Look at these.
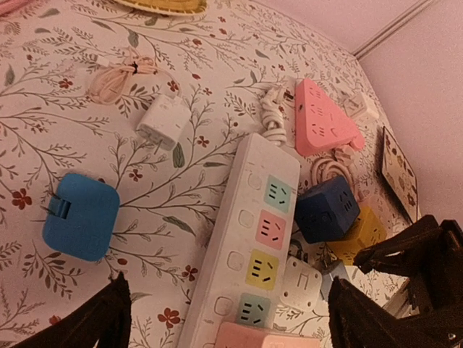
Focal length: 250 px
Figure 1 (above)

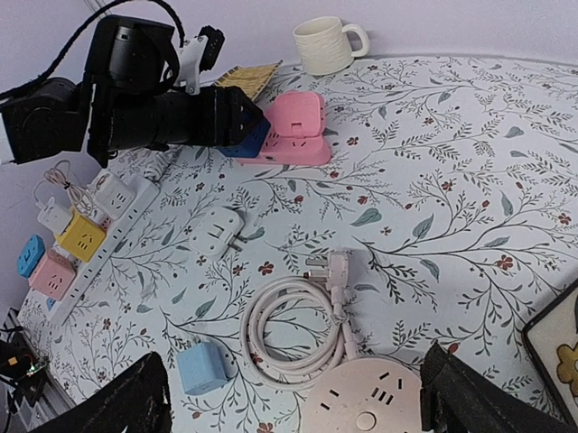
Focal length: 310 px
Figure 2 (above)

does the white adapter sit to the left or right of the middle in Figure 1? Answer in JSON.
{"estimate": "left"}
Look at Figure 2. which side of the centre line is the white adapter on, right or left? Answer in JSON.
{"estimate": "left"}
